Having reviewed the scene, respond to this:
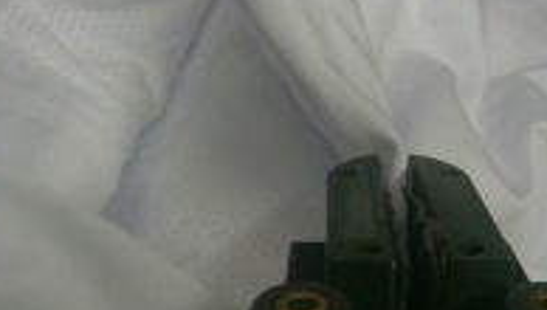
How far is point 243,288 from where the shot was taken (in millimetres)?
130

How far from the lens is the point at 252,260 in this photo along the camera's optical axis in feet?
0.442

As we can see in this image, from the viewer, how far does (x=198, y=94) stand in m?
0.167

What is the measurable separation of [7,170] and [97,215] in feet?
0.080

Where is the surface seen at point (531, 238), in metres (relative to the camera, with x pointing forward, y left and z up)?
(0.160, -0.070, -0.023)

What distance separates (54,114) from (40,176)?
1.8cm

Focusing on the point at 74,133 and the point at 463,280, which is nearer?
the point at 463,280

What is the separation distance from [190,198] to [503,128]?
9.4 centimetres

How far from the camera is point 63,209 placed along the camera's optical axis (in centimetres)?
14.4

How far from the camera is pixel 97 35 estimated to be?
0.579 feet

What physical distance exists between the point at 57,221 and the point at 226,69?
6.0cm

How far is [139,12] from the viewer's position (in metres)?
0.183

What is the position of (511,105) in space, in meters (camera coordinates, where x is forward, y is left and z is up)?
(0.182, -0.073, 0.015)

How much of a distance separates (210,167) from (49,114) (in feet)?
0.143

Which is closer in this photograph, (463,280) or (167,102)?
(463,280)

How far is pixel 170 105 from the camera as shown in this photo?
0.166m

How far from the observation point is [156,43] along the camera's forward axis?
0.177m

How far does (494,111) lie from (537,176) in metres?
0.025

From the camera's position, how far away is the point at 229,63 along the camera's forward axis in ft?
0.567

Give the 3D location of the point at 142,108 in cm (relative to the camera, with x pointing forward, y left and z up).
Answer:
(16.4, 3.3, 1.2)
